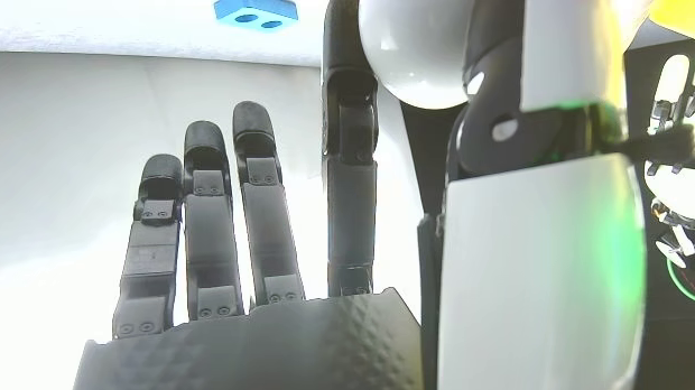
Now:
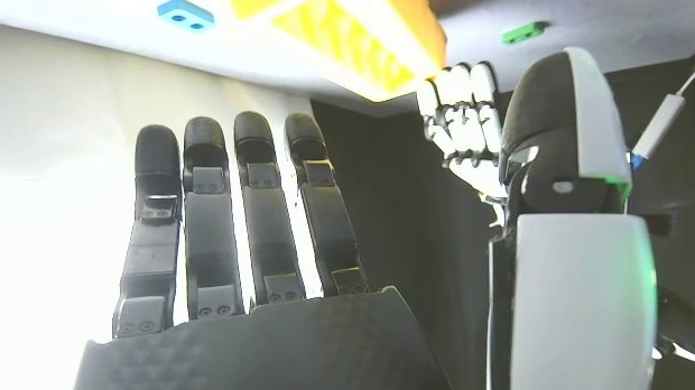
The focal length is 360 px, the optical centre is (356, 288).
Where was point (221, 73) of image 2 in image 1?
[290, 66]
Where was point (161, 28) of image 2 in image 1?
[220, 30]
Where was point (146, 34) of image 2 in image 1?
[200, 38]
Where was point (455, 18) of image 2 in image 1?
out of view
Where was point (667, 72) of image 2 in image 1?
out of view
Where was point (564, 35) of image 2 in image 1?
out of view
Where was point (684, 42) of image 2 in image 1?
out of view
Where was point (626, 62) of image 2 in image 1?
out of view
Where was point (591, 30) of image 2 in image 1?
out of view
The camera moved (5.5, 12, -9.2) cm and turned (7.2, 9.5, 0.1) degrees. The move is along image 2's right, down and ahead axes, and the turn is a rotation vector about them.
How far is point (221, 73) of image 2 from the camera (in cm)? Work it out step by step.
In image 1: (290, 66)
Lens distortion: too large to triangulate
Depth ≈ 58.6 cm
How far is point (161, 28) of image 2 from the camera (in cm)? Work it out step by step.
In image 1: (220, 30)
Lens distortion: too large to triangulate
Depth ≈ 42.8 cm
